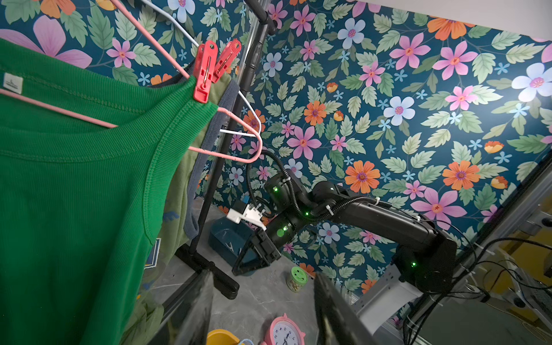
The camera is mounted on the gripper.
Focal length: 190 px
Query: Distance between pixel (x=344, y=303) and pixel (x=420, y=266) please
(A) 452.5 cm (B) 42.7 cm (C) 93.8 cm (D) 206.1 cm
Result: B
Query: Depth difference? pixel (x=446, y=27) vs. pixel (x=344, y=303).
(A) 159.4 cm (B) 88.7 cm (C) 49.3 cm
Result: C
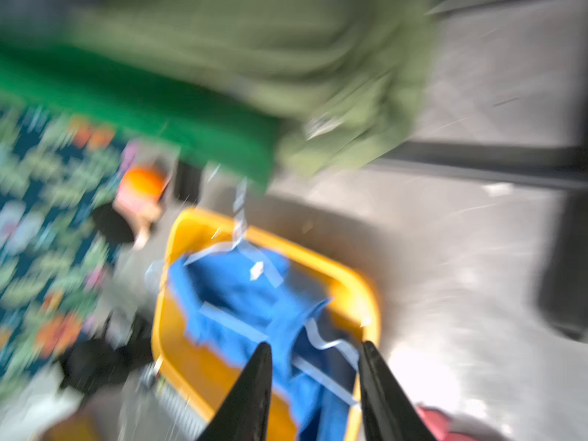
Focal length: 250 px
Query: Distance between pixel (x=375, y=397) and pixel (x=402, y=246) please
(A) 11.7 cm (B) 23.5 cm
Result: B
Query: Depth difference? pixel (x=124, y=253) vs. pixel (x=145, y=188).
(A) 29.8 cm (B) 15.4 cm
Result: B
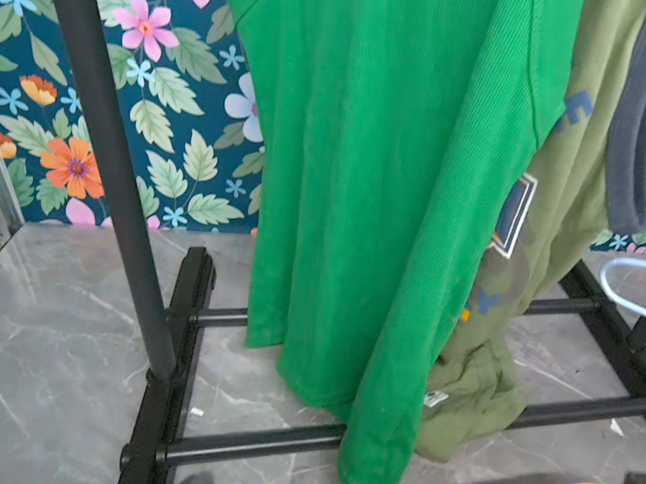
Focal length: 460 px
Query: Distance between pixel (x=194, y=22) and pixel (x=231, y=360) please
(A) 26.0 cm (B) 37.5 cm
Result: B
Query: Depth difference? pixel (x=215, y=371) vs. pixel (x=572, y=110).
(A) 28.8 cm (B) 13.2 cm (C) 135.6 cm (D) 62.5 cm
Result: A
